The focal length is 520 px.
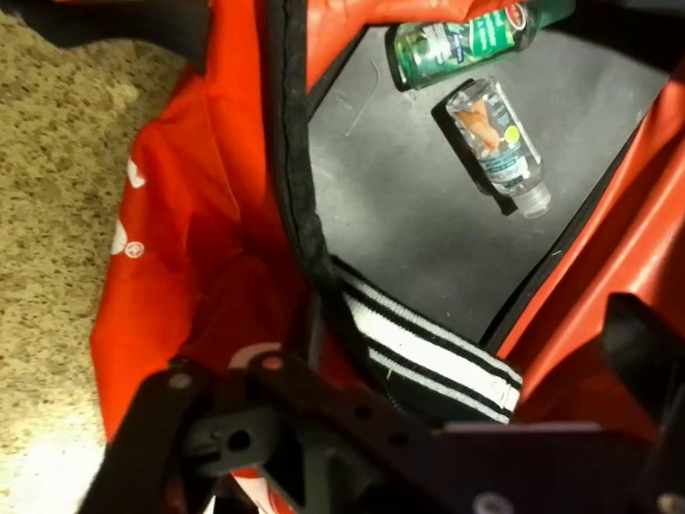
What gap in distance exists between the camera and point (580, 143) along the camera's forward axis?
1.214 feet

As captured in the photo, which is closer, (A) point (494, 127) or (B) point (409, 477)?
(B) point (409, 477)

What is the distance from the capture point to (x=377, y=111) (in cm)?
33.1

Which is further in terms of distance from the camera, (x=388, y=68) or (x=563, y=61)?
(x=563, y=61)

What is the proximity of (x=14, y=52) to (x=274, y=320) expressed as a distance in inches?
7.93

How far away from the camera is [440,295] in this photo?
0.38 meters

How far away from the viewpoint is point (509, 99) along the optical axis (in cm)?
35.0

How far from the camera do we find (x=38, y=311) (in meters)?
0.31

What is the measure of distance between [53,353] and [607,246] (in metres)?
0.38

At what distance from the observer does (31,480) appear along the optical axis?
336 millimetres

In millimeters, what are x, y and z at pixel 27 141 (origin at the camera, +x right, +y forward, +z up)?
(-168, 289, 62)

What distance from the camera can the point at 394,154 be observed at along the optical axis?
34.2 centimetres

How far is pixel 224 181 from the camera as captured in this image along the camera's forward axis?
24.1cm

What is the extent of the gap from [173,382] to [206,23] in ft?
0.57

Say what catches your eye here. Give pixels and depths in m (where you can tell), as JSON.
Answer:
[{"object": "red bag", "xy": [185, 179], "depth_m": 0.253}, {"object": "clear bottle", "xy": [499, 145]}, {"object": "green bottle", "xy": [463, 46], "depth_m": 0.306}]

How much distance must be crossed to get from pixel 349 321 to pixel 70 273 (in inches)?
7.46

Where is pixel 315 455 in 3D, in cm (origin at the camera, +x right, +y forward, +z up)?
(-0.5, 9.5, -3.6)
